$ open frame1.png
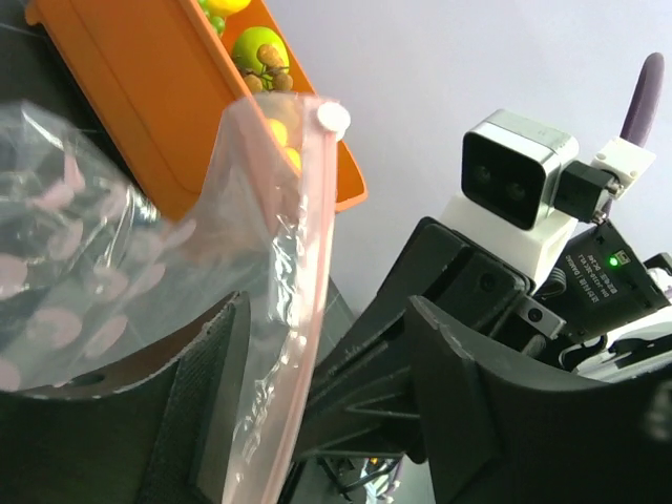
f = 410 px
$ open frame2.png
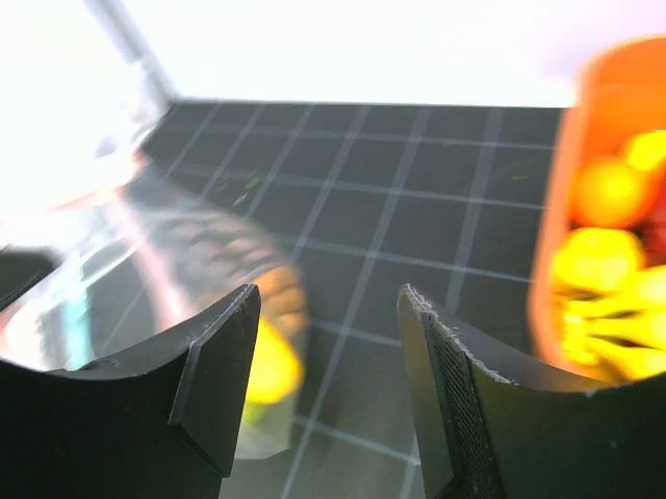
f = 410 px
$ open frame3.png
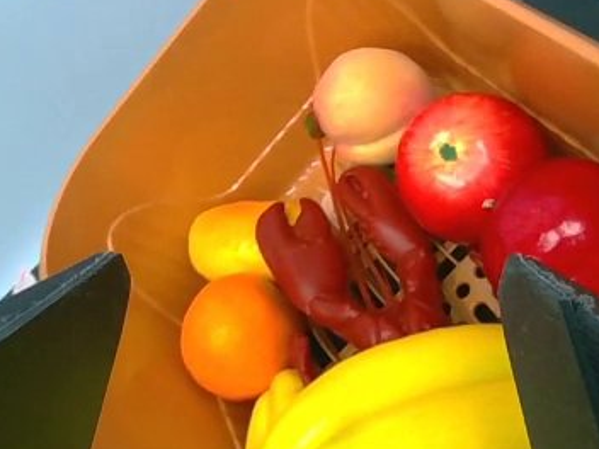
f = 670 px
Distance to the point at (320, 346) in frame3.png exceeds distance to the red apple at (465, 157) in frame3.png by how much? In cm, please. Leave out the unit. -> 7.4
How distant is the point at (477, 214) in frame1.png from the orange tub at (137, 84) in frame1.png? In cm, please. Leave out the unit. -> 32.9
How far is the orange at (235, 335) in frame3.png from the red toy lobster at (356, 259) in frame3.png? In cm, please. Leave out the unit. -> 8.9
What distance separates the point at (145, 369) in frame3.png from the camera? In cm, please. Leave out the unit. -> 38.1
